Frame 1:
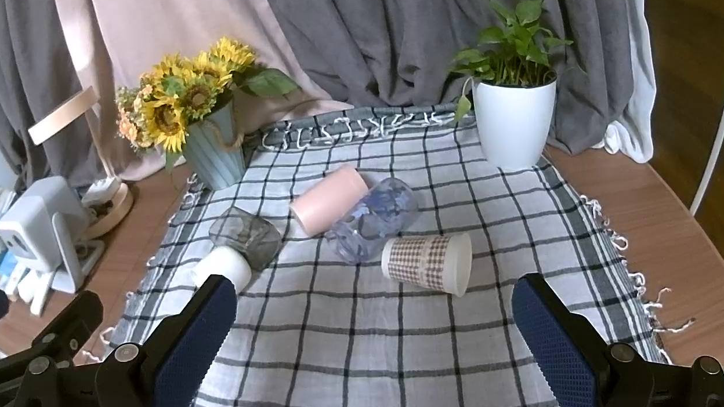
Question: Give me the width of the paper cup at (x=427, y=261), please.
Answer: Close to 0.061 m.

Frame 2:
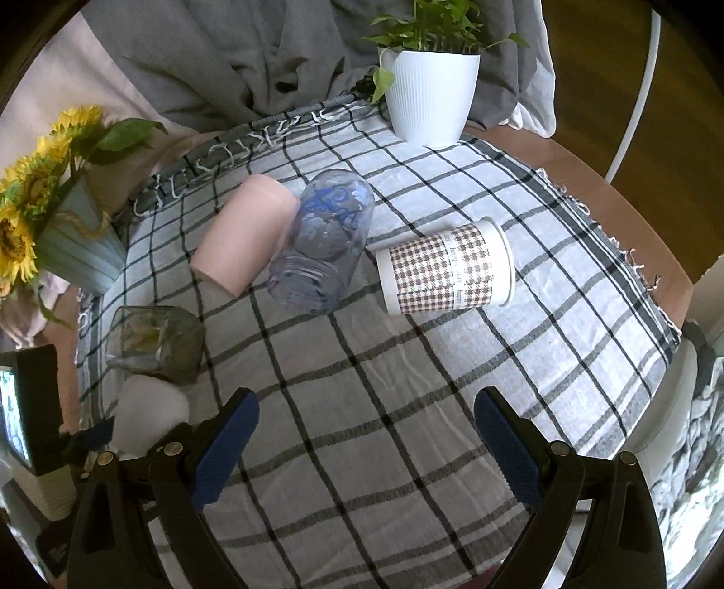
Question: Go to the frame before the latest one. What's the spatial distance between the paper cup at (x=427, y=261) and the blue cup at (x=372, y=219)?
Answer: The distance is about 0.097 m.

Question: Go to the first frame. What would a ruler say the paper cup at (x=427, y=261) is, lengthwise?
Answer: around 0.104 m

